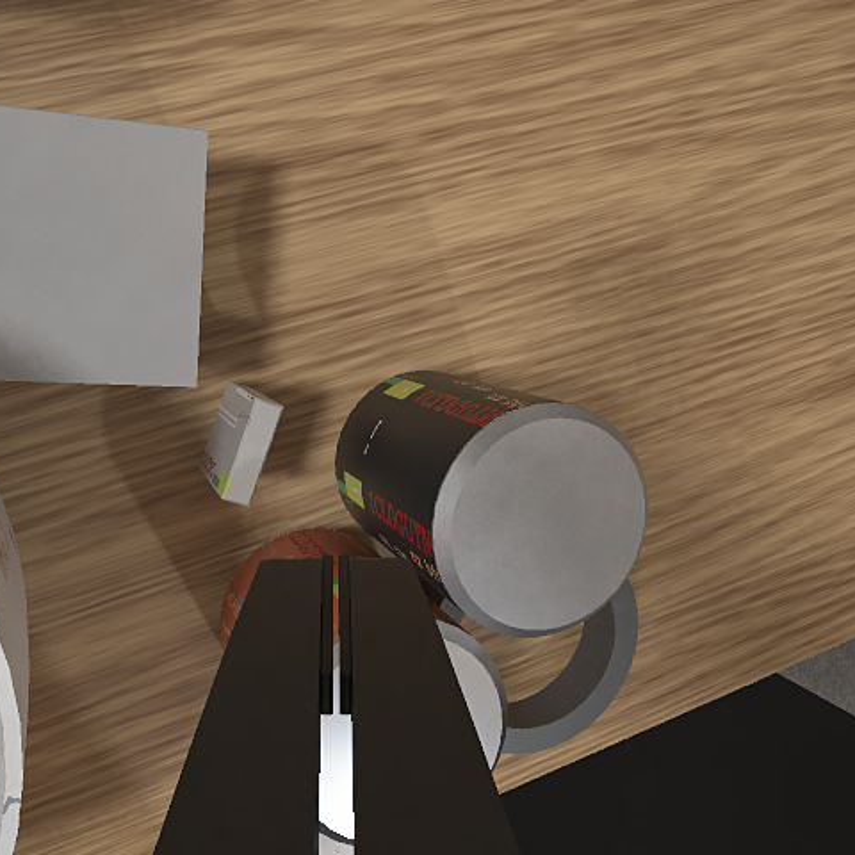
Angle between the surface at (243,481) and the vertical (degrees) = 90
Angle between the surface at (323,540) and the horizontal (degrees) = 90
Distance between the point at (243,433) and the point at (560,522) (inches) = 4
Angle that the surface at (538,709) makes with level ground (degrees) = 90
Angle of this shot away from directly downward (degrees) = 24
